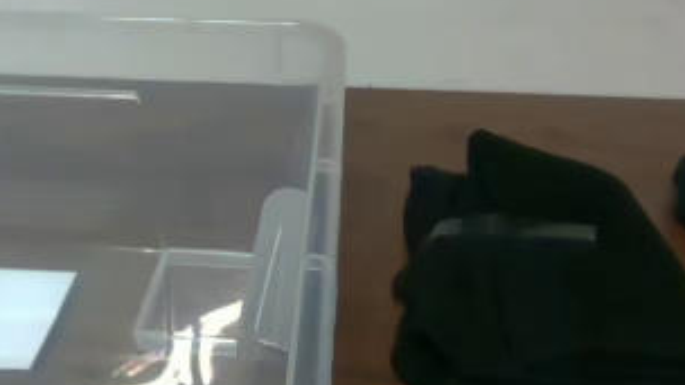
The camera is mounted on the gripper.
Operator: Would you say the spot at 215,84 lies more than 44 cm from where the camera is?
[A] No
[B] Yes
Robot: [A]
Operator: I'd like the distance from the camera to the spot at 185,142.
[A] 37 cm
[B] 18 cm
Robot: [A]
Operator: Is the spot at 107,338 farther from the camera than the spot at 381,43?
[A] No
[B] Yes
Robot: [A]
Operator: What's the distance between the spot at 107,338 and the spot at 485,212?
[A] 20 cm
[B] 11 cm
Robot: [A]
